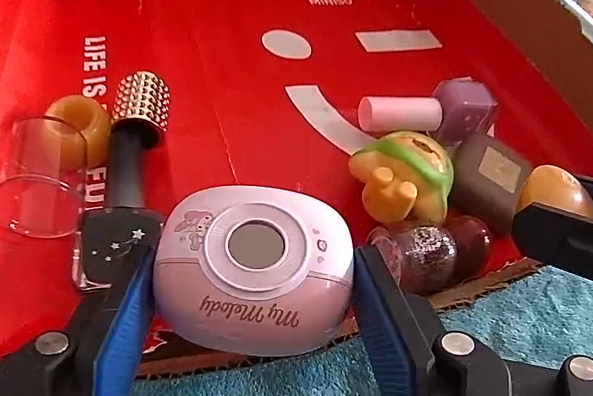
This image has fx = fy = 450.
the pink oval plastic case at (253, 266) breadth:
1.9 in
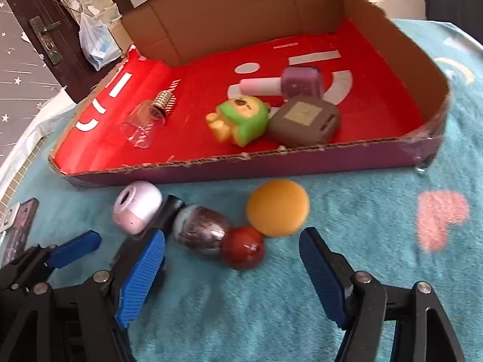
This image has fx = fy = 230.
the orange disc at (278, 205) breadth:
1.5 in
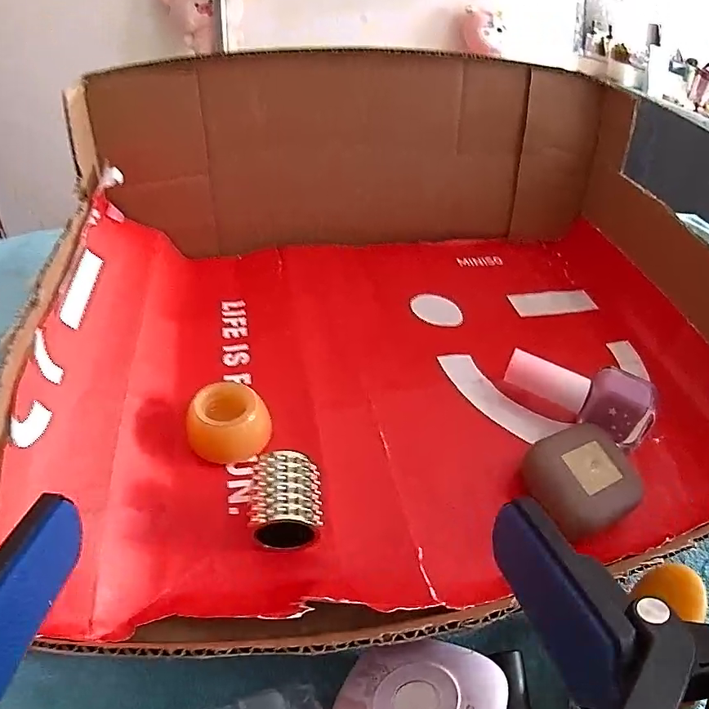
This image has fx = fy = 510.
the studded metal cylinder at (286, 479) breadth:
1.0 in
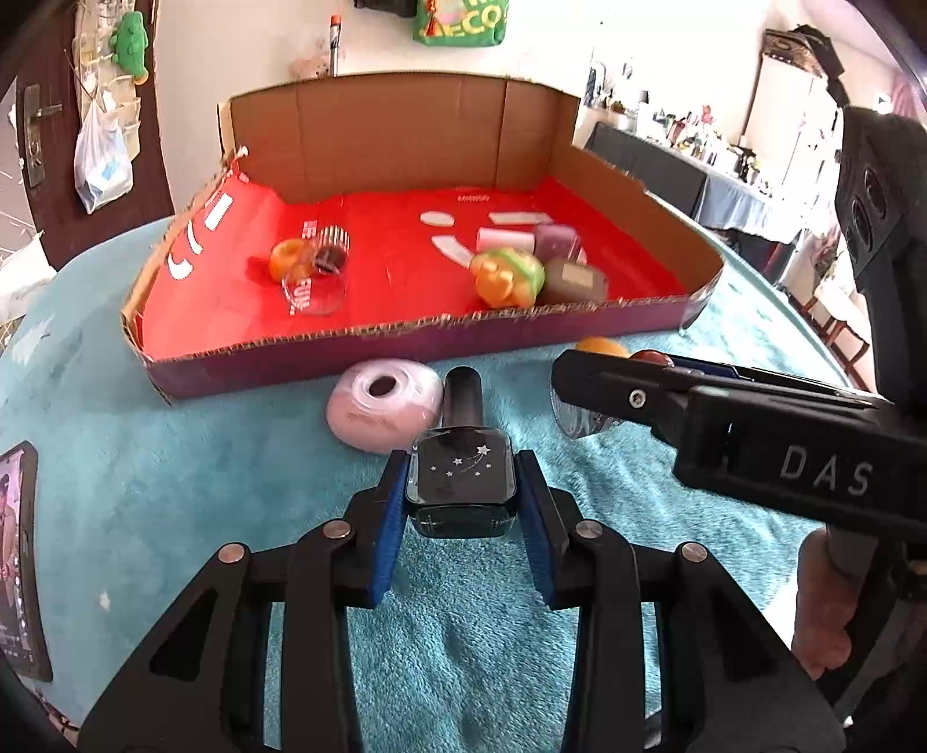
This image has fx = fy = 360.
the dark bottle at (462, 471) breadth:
1.3 in
